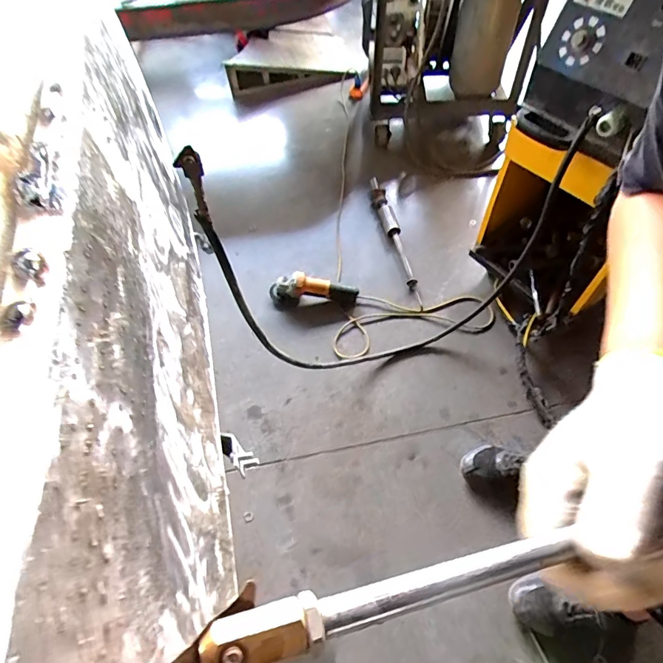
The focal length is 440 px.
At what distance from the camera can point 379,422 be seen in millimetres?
1244

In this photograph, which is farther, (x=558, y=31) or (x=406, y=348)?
(x=406, y=348)

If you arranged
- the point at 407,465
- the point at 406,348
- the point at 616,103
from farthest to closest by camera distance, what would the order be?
the point at 406,348 > the point at 407,465 > the point at 616,103

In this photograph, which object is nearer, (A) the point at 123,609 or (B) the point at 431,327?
(A) the point at 123,609

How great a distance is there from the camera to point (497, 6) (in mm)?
1506

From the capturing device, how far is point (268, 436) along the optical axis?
1241 millimetres

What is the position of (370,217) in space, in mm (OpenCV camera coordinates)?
(150, -438, 1702)

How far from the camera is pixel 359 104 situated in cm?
204.9

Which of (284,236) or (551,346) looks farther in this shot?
(284,236)

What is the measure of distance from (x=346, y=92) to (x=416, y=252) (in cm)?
100.1

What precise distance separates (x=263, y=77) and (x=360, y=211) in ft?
3.751

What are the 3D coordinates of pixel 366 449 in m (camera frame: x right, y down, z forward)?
(0.096, 0.321, 1.201)

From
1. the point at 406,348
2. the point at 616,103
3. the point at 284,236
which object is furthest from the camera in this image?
the point at 284,236

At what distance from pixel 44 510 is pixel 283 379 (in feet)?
3.970

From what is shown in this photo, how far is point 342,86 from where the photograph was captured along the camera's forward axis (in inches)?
83.29

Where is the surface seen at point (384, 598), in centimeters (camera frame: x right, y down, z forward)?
(2.5, 12.5, 20.6)

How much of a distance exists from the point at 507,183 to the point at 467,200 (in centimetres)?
55.1

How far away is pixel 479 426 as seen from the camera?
122.6 centimetres

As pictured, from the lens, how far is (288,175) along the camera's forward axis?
2.050m

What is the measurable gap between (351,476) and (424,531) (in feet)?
0.728

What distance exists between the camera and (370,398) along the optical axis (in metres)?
1.267

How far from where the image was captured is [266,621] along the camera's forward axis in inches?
7.42

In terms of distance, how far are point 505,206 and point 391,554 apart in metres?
0.998
